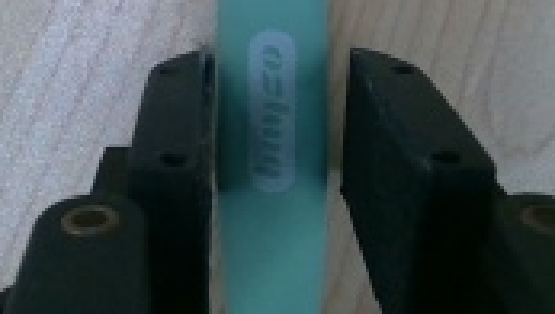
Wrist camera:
- How far off is the green handle at pixel <274, 120> from whoever took this picture?
- Roughly 9.2 cm.
- Depth estimate for point <537, 84>, please.
- Roughly 11.6 cm.
- Let me know the depth of point <213, 33>.
- Roughly 11.1 cm.
- Of point <14, 216> and point <315, 78>, which one is farther from the camera?
- Point <14, 216>.
